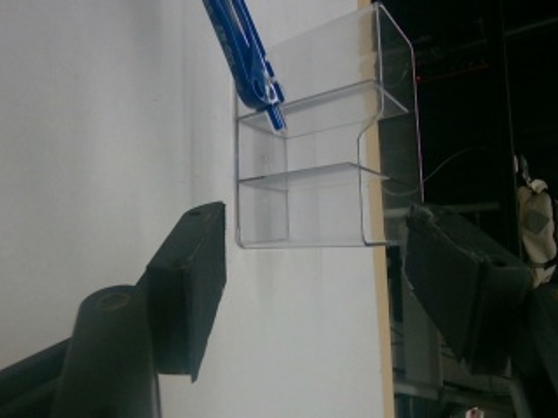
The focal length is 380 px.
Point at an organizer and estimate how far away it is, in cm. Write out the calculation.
Location: (330, 176)
Opposite edges: (329, 23), (329, 244)
Size in pixels = 244 - 23 = 221 px
True size ≈ 12.2 cm
Distance from the camera = focal length * true size / size in pixels = 380 * 12.2 / 221 = 21.0 cm
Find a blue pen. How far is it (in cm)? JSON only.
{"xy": [258, 86], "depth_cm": 13.0}
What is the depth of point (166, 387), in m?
0.19
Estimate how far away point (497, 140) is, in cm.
100.1
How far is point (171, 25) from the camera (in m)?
0.21
